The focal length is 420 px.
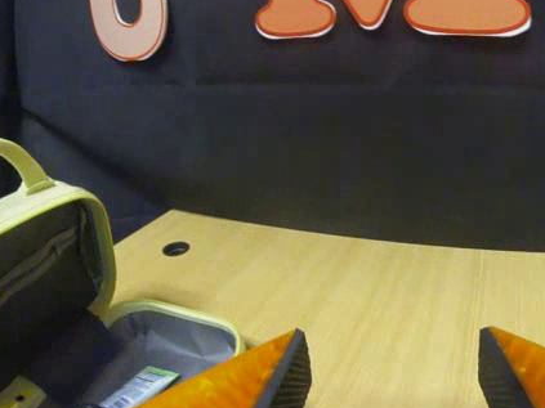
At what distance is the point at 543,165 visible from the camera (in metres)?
0.438

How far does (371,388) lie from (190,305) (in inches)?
11.75

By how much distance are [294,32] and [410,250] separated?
1.338 feet

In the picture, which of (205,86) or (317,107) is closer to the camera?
(317,107)

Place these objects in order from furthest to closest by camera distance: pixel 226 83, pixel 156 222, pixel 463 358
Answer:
pixel 156 222
pixel 226 83
pixel 463 358

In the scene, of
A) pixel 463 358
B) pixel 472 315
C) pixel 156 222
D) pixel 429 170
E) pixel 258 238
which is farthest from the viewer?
pixel 156 222

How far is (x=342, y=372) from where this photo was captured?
1.441 ft

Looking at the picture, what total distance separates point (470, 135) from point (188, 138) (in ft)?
1.522

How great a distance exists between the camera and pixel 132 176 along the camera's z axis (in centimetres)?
85.4

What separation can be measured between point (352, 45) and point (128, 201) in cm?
64.6

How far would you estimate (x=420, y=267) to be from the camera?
0.579 meters

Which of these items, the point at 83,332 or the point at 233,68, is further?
the point at 233,68

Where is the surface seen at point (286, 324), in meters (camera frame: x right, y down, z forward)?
(0.011, 0.182, 0.530)

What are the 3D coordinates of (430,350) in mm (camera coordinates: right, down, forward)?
(174, 203, 436)

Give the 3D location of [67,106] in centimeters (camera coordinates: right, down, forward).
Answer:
(-48.8, -22.8, 84.6)

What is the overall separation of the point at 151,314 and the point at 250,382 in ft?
1.361

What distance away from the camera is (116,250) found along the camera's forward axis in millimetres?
766

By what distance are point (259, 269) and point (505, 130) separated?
0.429 m

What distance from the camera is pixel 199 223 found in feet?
2.666

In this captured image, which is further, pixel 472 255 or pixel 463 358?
pixel 472 255

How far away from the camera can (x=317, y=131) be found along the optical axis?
57.4 cm

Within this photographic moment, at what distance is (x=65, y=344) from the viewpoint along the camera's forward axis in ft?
1.376

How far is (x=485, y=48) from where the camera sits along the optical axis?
15.27 inches
